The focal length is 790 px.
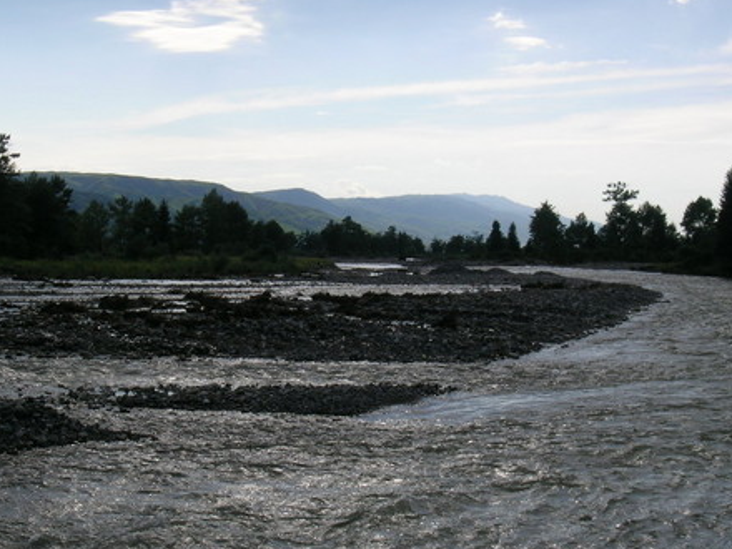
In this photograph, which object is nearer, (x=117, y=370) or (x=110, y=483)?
(x=110, y=483)

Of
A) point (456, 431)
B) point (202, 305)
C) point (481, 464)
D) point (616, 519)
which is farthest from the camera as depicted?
point (202, 305)

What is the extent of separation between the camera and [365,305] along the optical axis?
42.5 meters

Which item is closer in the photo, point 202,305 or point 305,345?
point 305,345

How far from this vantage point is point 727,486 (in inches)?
469

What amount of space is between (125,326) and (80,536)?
65.7ft

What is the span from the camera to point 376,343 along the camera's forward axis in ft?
92.0

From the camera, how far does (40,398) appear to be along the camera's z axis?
16512mm

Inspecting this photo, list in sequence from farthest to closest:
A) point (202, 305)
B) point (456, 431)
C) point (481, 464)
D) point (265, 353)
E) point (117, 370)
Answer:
point (202, 305) > point (265, 353) > point (117, 370) > point (456, 431) > point (481, 464)

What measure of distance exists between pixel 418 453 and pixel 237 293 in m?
41.0

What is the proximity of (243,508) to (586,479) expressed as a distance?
5.25 m

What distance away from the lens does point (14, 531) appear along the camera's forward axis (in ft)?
31.6

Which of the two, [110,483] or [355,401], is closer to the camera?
[110,483]

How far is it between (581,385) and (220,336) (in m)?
12.8

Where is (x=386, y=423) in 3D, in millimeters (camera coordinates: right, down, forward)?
(417, 3046, 16197)

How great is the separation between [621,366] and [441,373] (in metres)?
5.91

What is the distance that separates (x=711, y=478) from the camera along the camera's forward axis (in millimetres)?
12329

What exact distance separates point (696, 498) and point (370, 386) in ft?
31.1

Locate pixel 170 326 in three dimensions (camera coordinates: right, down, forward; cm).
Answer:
(-741, 199, 2952)

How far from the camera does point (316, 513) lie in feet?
34.7

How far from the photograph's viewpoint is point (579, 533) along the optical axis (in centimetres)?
1009

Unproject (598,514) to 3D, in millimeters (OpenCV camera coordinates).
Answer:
(3090, 3208, 10726)

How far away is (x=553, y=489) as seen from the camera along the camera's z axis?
11734 millimetres
